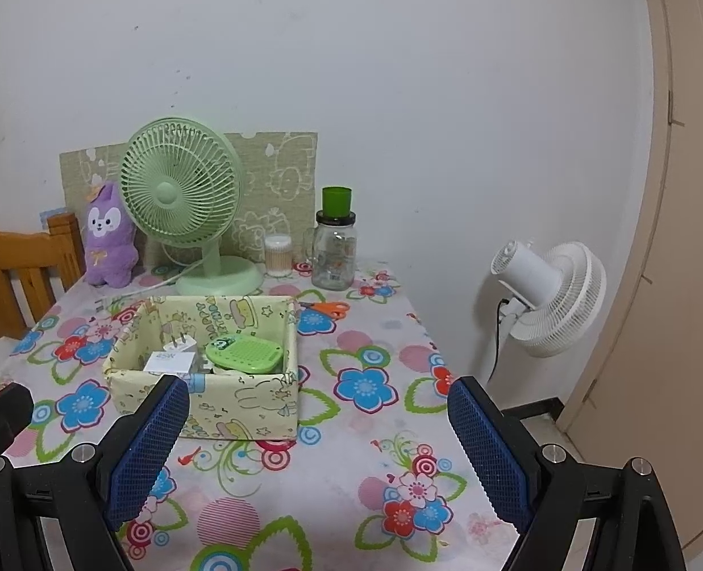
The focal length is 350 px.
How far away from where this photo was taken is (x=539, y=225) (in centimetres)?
85.1

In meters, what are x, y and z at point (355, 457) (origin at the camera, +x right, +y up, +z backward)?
(0.007, -0.179, -0.335)

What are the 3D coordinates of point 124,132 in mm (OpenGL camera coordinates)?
(-469, 326, -569)

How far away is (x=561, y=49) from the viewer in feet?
2.065

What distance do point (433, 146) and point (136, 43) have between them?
2.232ft

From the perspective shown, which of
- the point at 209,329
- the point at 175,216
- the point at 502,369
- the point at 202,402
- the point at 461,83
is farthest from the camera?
the point at 502,369

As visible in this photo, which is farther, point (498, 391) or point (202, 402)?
point (498, 391)

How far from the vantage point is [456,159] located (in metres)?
0.735

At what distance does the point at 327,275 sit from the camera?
0.648m

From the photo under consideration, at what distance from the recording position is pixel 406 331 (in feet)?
1.819

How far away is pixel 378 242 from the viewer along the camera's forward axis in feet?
2.603

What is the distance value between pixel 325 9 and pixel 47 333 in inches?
32.00

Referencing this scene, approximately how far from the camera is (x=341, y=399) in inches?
16.15

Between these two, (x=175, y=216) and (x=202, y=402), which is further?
(x=175, y=216)

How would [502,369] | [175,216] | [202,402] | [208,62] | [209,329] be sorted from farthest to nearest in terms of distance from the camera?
[502,369] → [208,62] → [175,216] → [209,329] → [202,402]

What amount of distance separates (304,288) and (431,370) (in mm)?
294

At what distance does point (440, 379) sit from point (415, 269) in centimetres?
42.3

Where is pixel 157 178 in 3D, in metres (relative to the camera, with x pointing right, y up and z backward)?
(-0.283, 0.159, -0.441)

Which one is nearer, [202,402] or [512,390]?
[202,402]

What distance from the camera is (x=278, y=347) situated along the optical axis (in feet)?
1.354

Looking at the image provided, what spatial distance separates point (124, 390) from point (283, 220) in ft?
1.714

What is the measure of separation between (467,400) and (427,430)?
0.307 metres

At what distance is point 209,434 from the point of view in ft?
1.052
